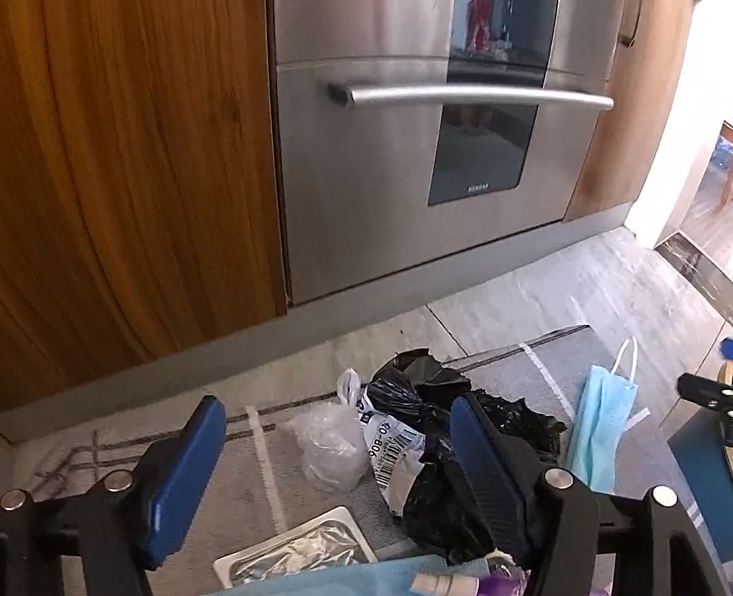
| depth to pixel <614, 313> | 71.4 cm |
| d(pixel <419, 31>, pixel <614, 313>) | 67.6 cm |
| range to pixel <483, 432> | 9.1 cm |
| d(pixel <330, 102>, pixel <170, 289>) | 26.0 cm |
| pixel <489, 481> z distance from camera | 8.2 cm |
